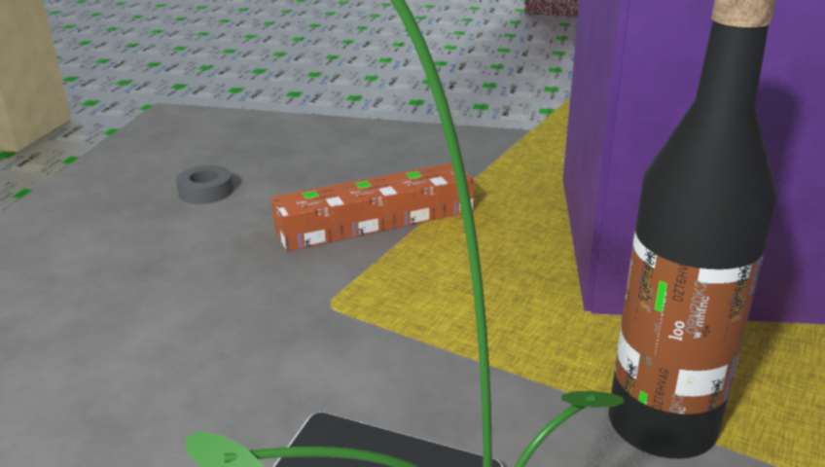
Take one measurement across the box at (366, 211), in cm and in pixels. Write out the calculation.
Physical size ≈ 5.6 cm
Opposite edges: (360, 180), (370, 232)
Apparent size = √((370 − 360)² + (232 − 180)²) = 53 px
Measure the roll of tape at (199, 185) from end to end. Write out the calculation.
Physical size ≈ 5.8 cm
Opposite edges: (178, 189), (232, 180)
Apparent size = √((232 − 178)² + (189 − 180)²) = 55 px
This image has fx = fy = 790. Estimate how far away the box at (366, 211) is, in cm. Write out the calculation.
Distance from the camera = focal length × physical size / apparent size = 790 × 5.6 / 53 = 83.5 cm
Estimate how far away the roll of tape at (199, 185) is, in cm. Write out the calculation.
Distance from the camera = focal length × physical size / apparent size = 790 × 5.8 / 55 = 83.3 cm
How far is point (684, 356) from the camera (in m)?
0.488
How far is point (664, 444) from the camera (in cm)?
52.5
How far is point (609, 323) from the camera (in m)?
0.663
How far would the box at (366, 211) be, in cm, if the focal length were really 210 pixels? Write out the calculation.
Distance from the camera = focal length × physical size / apparent size = 210 × 5.6 / 53 = 22.2 cm
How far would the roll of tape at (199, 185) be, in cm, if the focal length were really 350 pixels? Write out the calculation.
Distance from the camera = focal length × physical size / apparent size = 350 × 5.8 / 55 = 36.9 cm
